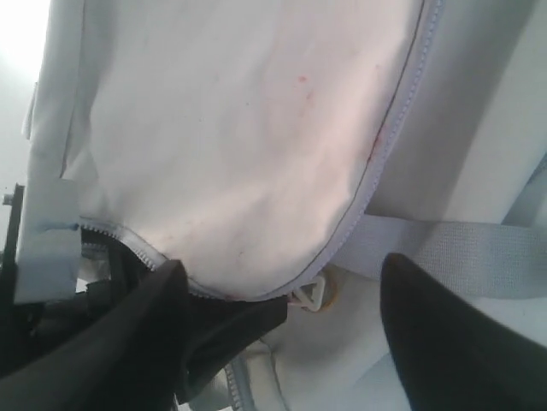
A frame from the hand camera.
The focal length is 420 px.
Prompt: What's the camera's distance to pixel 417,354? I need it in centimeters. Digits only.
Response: 9.4

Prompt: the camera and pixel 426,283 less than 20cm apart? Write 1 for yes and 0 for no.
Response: 1

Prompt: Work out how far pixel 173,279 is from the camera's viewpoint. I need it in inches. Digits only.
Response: 4.2

